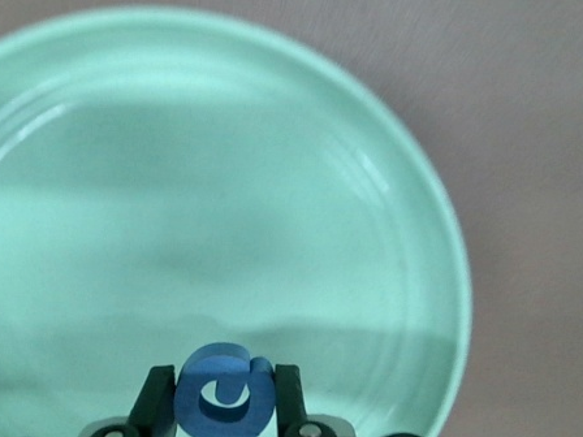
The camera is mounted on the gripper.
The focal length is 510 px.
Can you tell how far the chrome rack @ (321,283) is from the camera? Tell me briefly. The camera can't see the chrome rack from here.
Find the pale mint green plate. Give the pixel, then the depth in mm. (99,223), 170 mm
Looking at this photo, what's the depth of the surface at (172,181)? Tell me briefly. Close to 168 mm.
